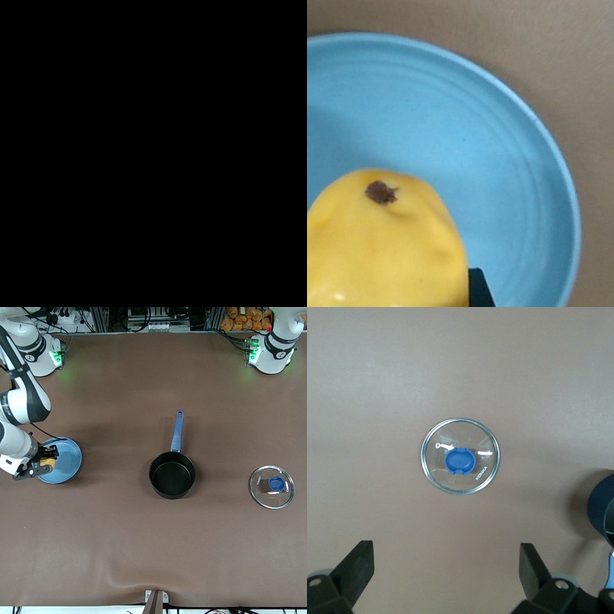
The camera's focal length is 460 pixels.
Q1. camera to the yellow potato at (375,287) distance pls
A1. Approximately 4.2 in

Q2. So how far is the yellow potato at (375,287) from point (465,180)?
A2. Approximately 4.6 in

Q3. Estimate how far point (545,160) lies from the light-blue plate at (387,112) in the physical scene.
A3. Approximately 2.9 in

Q4. Verify: point (338,254) has smaller depth from the camera than point (501,140). Return a boolean.
A4. True

Q5. Tell which is farther away: the light-blue plate at (387,112) or point (408,187).
A5. The light-blue plate at (387,112)

Q6. What's the depth to point (467,177)?
A6. Approximately 8.6 in

